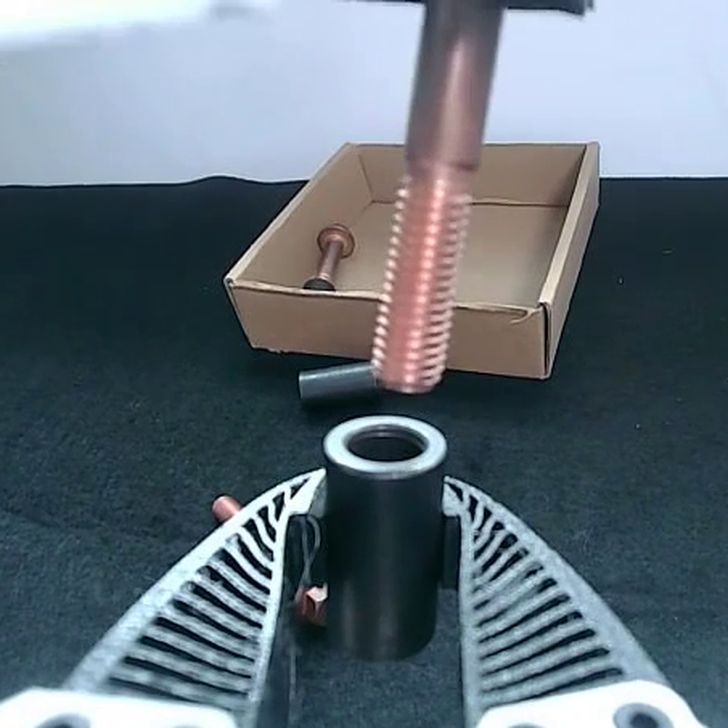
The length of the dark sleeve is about 4.1 cm.
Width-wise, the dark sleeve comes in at 2.0 cm.
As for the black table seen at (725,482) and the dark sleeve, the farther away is the black table.
